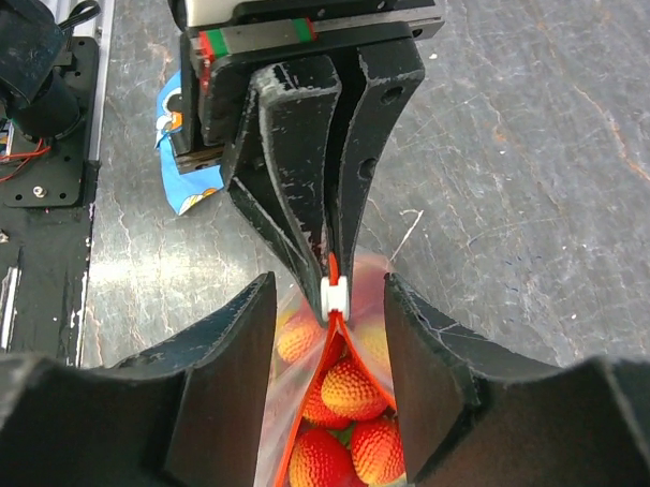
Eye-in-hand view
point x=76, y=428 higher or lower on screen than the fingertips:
lower
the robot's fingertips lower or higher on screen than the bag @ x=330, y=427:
higher
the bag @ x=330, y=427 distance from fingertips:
14.4 cm
